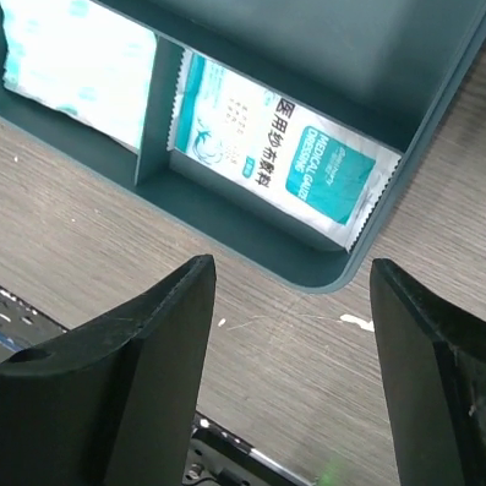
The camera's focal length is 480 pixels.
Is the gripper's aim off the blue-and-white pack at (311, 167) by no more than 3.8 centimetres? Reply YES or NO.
YES
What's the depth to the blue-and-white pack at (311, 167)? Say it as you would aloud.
twenty centimetres
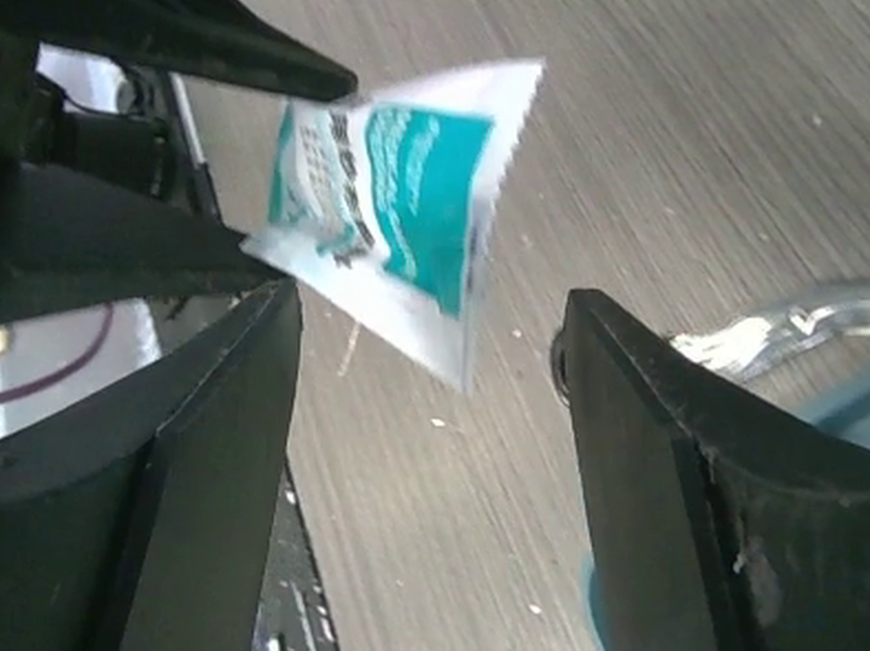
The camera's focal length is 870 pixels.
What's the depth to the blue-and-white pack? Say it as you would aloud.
sixteen centimetres
